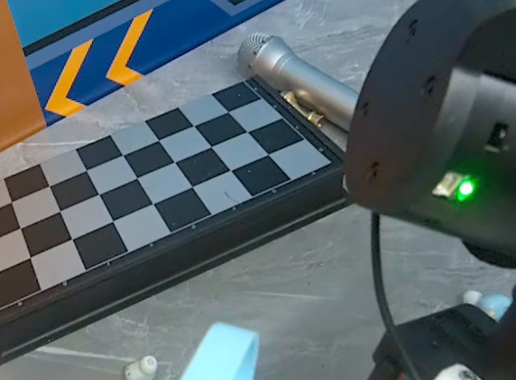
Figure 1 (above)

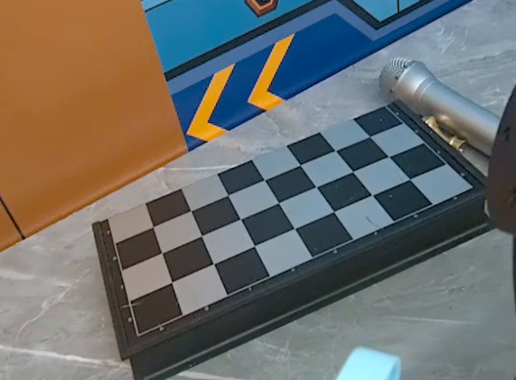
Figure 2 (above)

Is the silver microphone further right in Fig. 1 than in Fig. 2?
No.
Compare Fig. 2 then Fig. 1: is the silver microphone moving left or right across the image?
Left.
